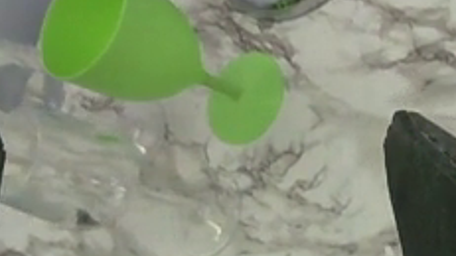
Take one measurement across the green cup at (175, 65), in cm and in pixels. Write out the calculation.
Real size: about 18.5 cm
Edge pixels: (51, 4), (275, 115)
Size in pixels = sqrt((275 - 51)^2 + (115 - 4)^2) = 250 px
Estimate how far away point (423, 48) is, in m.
0.514
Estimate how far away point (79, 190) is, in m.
0.503
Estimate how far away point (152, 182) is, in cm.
63.9
